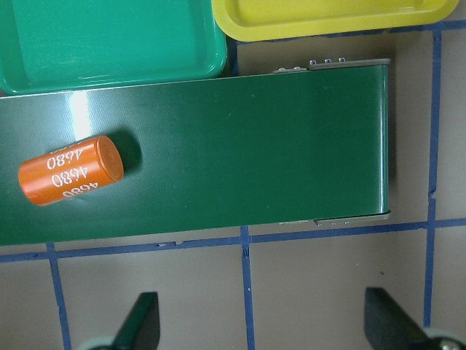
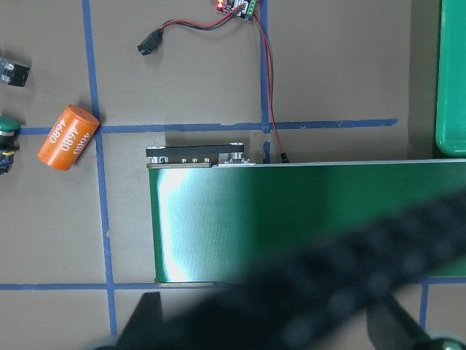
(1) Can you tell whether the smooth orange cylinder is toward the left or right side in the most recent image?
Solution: left
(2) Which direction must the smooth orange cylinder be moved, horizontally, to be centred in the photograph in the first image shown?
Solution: right
